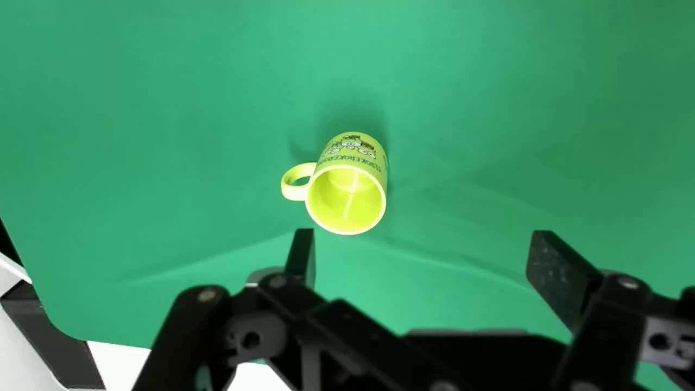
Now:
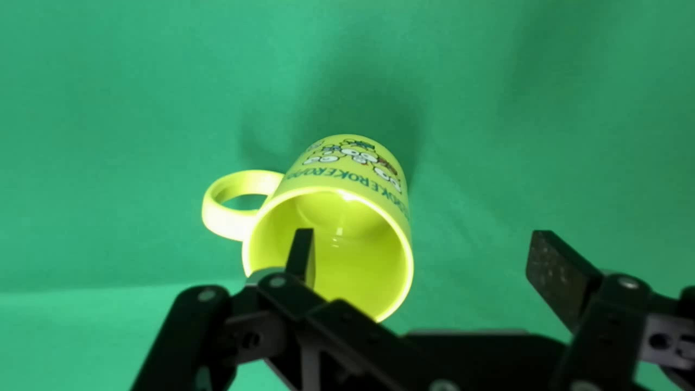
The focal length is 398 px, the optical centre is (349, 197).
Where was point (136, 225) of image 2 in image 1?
[245, 208]
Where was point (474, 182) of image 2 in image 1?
[422, 141]
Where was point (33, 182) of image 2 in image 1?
[187, 197]
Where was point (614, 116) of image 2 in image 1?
[485, 88]
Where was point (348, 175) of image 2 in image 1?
[345, 157]
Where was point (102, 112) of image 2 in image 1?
[216, 152]
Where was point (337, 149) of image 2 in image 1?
[340, 143]
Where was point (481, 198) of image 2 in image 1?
[429, 149]
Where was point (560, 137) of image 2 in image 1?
[460, 106]
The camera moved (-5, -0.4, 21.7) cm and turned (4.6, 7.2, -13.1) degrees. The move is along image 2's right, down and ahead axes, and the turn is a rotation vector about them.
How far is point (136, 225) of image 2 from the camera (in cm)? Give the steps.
In image 1: (245, 208)
Lens distortion: small
Without the rotation = (245, 208) rotated by (-4.6, -7.2, 13.1) degrees = (186, 210)
Disparity in x = 186 - 136 = 50 px
Pixels from centre = 186 - 349 = -163 px
Depth = (focal length * move right - pixels from centre * move ahead) / disparity = (398 * (-5) - (-163) * 21.7) / 50 = (-1990 - (-3537.1)) / 50 = 1547.1 / 50 = 30.9 cm
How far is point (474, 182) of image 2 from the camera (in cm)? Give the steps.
In image 1: (422, 141)
Lens distortion: small
Without the rotation = (422, 141) rotated by (-4.6, -7.2, 13.1) degrees = (378, 186)
Disparity in x = 378 - 474 = -96 px
Pixels from centre = 378 - 349 = 29 px
Depth = (focal length * move right - pixels from centre * move ahead) / disparity = (398 * (-5) - 29 * 21.7) / (-96) = (-1990 - 629.3) / (-96) = -2619.3 / (-96) = 27.3 cm
